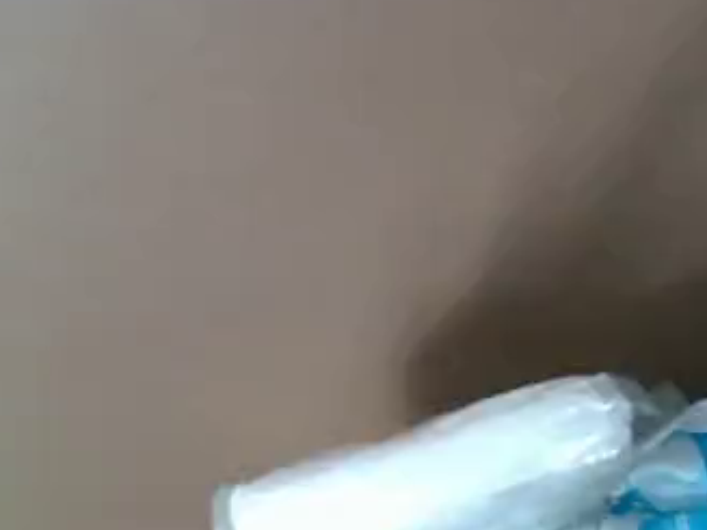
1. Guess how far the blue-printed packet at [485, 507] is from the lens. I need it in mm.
111 mm
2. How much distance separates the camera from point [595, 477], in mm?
111 mm
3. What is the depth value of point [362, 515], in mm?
111 mm
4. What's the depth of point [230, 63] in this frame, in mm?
114 mm
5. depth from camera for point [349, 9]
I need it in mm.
110 mm
